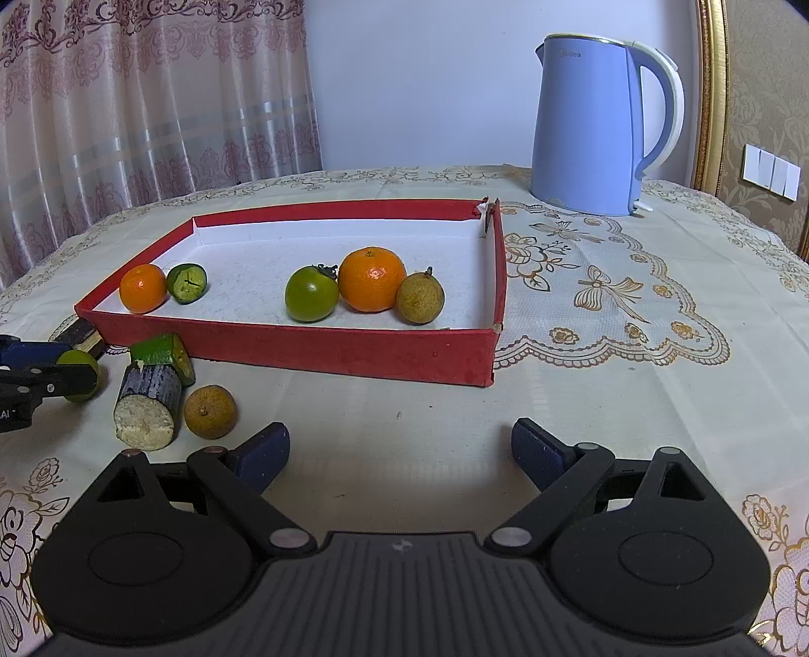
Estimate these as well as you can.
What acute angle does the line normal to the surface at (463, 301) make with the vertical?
1°.
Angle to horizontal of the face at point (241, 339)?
83°.
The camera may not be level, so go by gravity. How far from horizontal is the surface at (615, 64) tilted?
89°.
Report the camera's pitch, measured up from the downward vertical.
54°.
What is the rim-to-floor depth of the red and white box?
3.1 cm.
